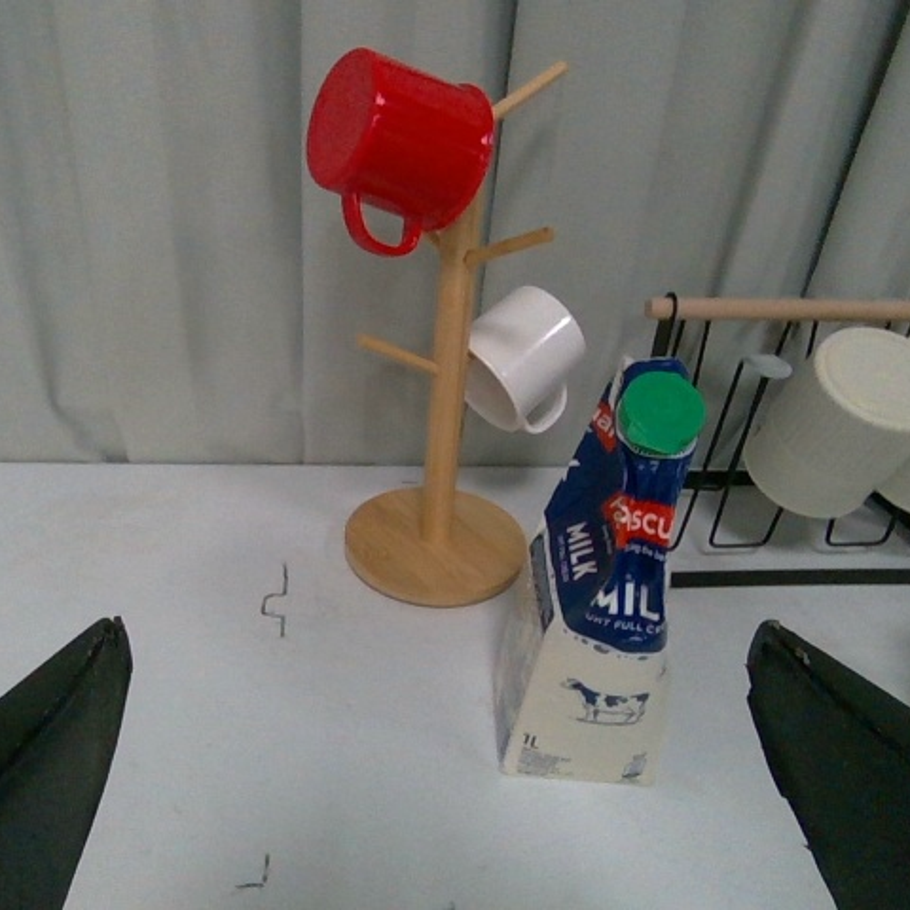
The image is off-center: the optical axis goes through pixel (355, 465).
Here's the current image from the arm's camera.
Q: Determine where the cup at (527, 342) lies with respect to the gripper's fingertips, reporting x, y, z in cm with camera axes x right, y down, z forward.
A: (9.5, -9.7, 35.5)
